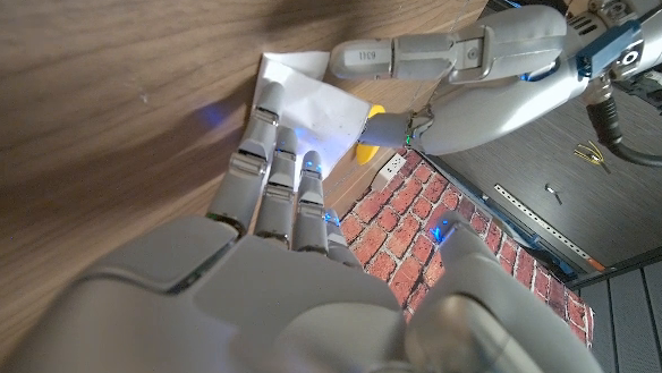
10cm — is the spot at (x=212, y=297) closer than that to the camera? yes
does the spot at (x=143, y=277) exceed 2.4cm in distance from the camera yes
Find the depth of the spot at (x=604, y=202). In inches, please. roughly 57.8in
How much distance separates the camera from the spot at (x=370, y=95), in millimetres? roughly 338mm
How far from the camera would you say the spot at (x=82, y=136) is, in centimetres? roughly 10.3cm
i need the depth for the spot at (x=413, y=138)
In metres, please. roughly 0.187m
